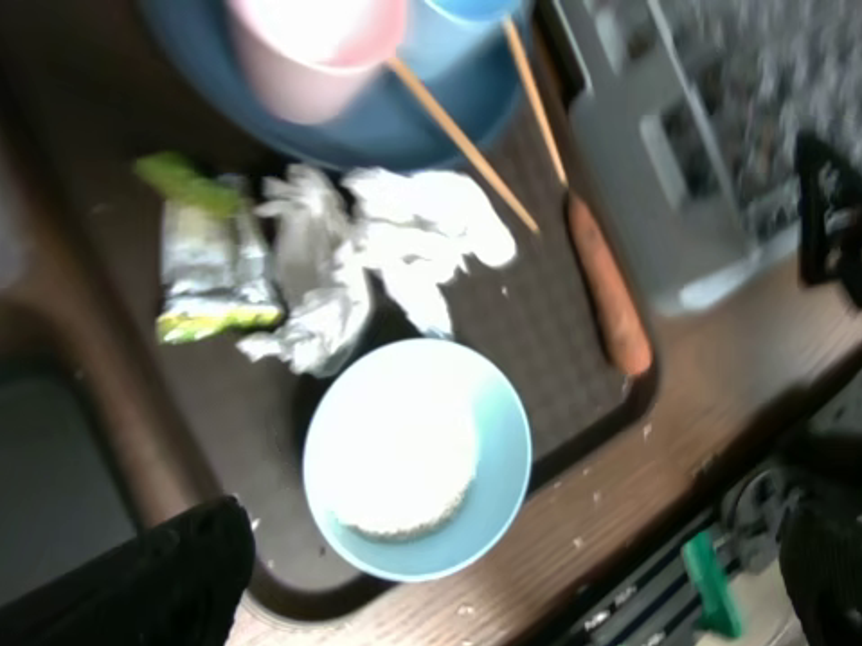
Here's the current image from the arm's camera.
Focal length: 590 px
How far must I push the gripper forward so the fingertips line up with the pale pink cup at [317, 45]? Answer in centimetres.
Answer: 21.6 cm
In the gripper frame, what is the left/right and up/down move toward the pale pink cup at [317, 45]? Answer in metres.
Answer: 0.088 m left, 0.070 m up
